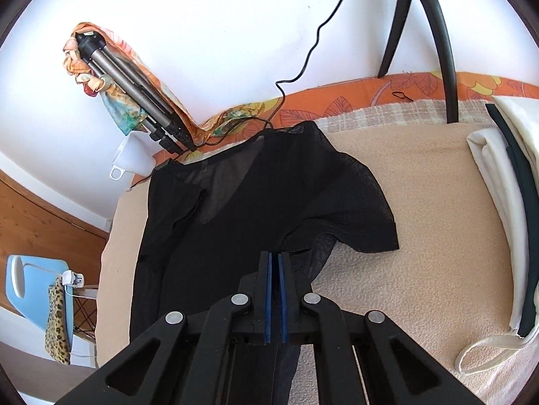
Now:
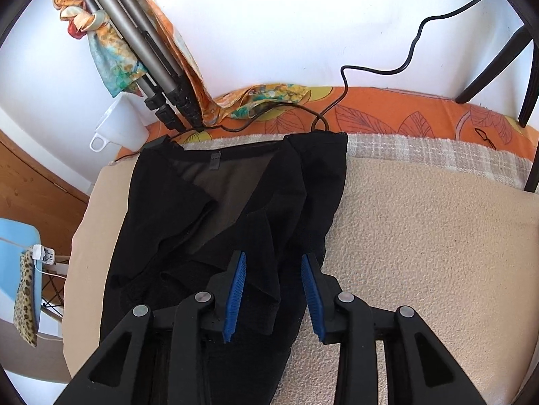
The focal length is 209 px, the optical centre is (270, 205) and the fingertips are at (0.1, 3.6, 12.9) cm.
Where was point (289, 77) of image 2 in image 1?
[247, 98]
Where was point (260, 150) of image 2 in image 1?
[232, 151]
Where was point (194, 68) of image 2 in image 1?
[180, 107]
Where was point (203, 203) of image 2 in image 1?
[198, 192]
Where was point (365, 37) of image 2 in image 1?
[287, 56]
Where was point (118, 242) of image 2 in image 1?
[143, 240]
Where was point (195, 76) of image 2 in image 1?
[182, 112]
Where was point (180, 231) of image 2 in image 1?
[187, 215]
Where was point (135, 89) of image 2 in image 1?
[141, 127]
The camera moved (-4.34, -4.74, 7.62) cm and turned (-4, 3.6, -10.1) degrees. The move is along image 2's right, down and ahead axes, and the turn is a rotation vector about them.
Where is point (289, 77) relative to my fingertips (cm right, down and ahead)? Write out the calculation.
Match in image 1: (247, 98)
Lens distortion: too large to triangulate
Depth by eye ≈ 20.7 cm
Right of the camera ≈ 2.1 cm
Down from the camera ≈ -14.7 cm
From the fingertips = (right, down, depth) − fingertips = (2.1, -14.7, 20.7) − (0.1, 3.6, 12.9) = (2.0, -18.3, 7.8) cm
Between the fingers? no
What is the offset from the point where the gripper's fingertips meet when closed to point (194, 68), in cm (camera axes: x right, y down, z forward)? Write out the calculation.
Match in image 1: (180, 107)
Lens distortion: too large to triangulate
Depth by eye ≈ 17.8 cm
Right of the camera ≈ -8.2 cm
Down from the camera ≈ -14.7 cm
From the fingertips = (right, down, depth) − fingertips = (-8.2, -14.7, 17.8) − (0.1, 3.6, 12.9) = (-8.3, -18.3, 4.9) cm
Between the fingers? no
